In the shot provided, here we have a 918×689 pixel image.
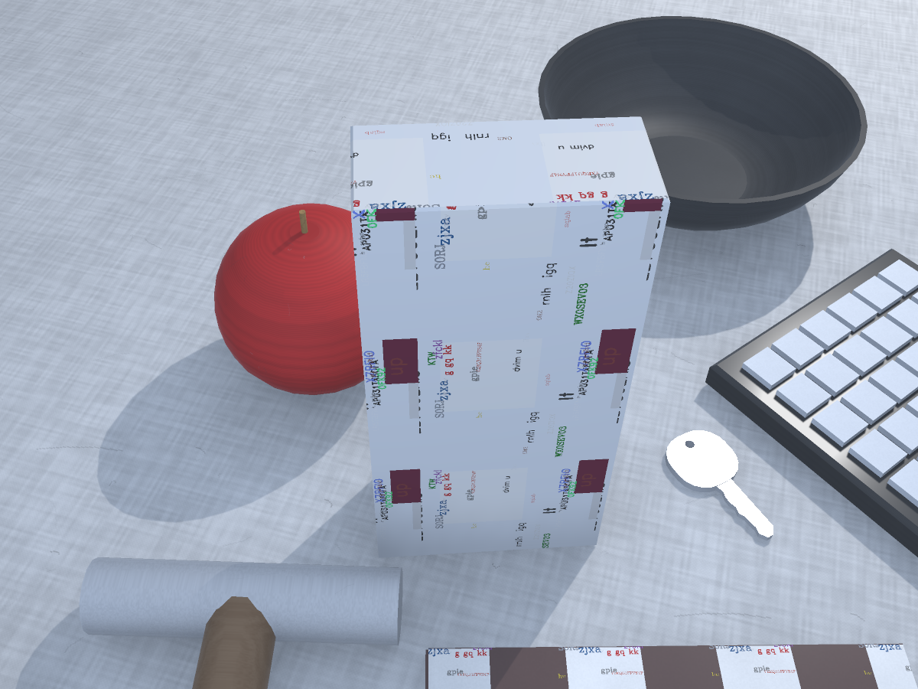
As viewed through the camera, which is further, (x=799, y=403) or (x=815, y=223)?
(x=815, y=223)

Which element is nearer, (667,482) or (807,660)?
(807,660)

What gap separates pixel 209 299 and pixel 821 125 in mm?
330

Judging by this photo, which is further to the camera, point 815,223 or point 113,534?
point 815,223

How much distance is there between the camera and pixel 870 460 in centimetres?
40.5

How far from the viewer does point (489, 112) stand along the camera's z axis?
1.946 ft

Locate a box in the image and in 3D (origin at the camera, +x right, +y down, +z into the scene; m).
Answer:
(499,323), at (0.012, -0.006, 0.299)

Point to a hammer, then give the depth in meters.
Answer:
[241, 608], 0.348 meters

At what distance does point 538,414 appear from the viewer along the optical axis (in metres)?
0.333

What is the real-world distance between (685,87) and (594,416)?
31.1 cm

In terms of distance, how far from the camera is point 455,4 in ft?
2.222

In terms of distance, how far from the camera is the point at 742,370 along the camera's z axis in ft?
1.447

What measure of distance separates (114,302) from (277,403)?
0.344ft

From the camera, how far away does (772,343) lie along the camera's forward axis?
45.2 cm

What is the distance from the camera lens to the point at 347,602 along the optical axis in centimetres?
35.1

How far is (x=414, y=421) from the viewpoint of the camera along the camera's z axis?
1.084ft

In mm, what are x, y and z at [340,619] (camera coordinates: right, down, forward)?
(-41, 95, 350)

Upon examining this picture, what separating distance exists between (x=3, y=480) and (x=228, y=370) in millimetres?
102

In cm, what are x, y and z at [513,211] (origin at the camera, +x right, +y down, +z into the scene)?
(1.4, -3.5, 26.8)
